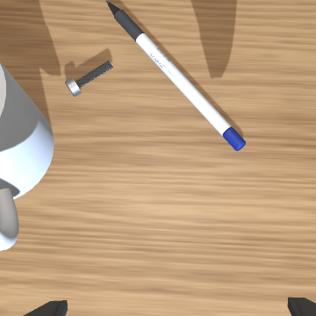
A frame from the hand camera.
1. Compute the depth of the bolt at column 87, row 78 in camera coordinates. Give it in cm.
About 28.2 cm.
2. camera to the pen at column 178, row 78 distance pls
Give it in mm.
About 277 mm.
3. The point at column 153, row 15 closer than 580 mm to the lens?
Yep.
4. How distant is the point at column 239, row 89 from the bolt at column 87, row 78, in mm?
About 97 mm.
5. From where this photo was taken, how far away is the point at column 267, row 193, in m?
About 0.260 m.
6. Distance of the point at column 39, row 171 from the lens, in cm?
About 26.6 cm.
